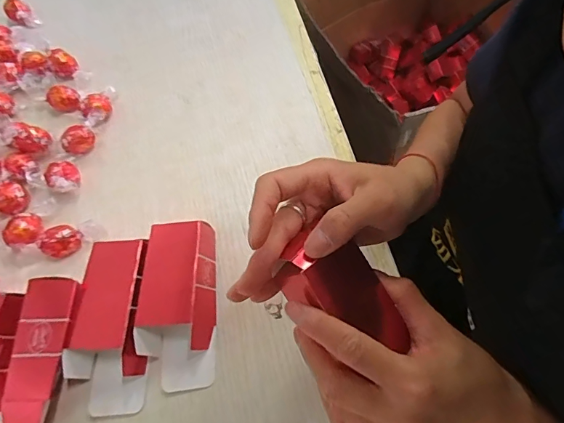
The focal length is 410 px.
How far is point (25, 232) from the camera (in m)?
0.369
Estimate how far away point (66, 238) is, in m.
0.371
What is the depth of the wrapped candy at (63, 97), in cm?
45.3
